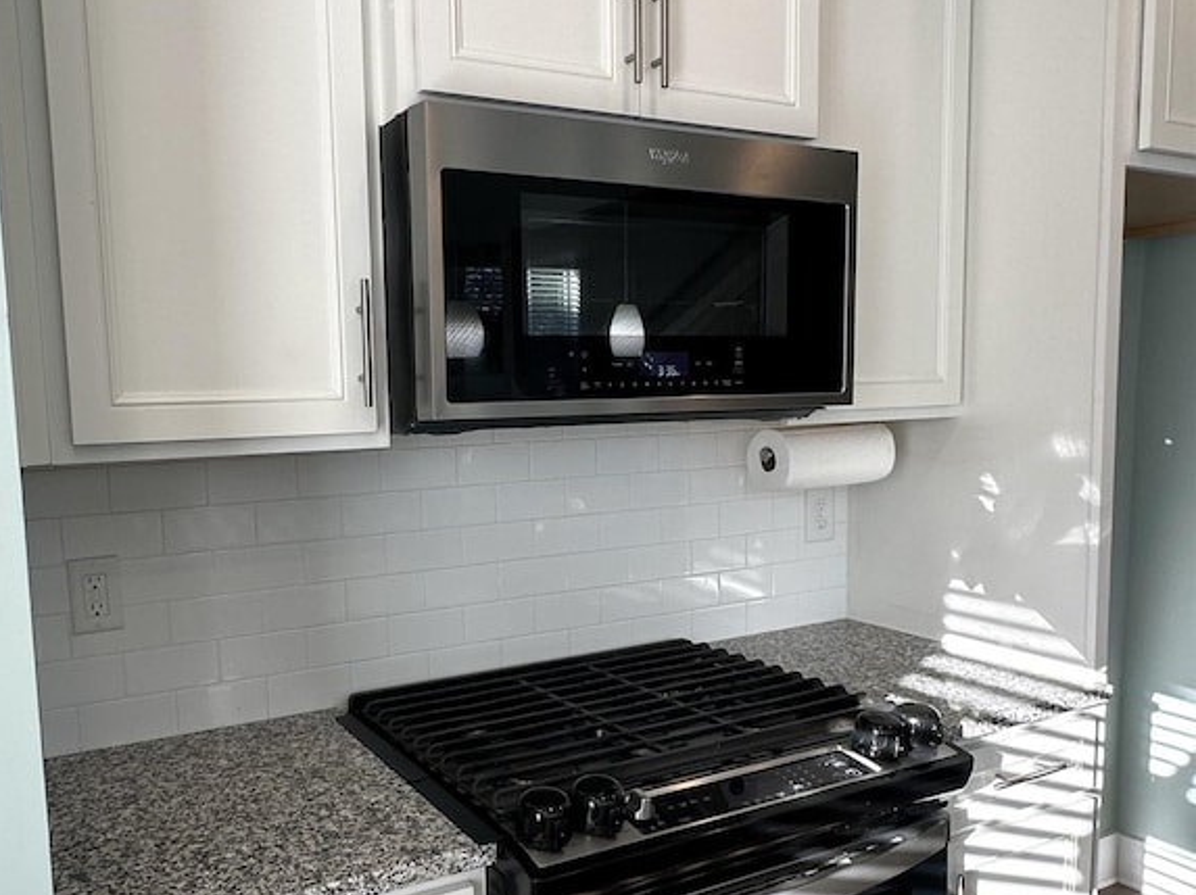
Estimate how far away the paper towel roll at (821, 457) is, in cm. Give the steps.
Endpoints: (745, 460), (897, 455)
Actual size ≈ 30.5 cm
Size in pixels = √((897 − 745)² + (460 − 455)²) = 152 px
Focal length ≈ 1100 px
Distance = focal length × actual size ÷ size in pixels = 1100 × 30.5 ÷ 152 = 220.7 cm
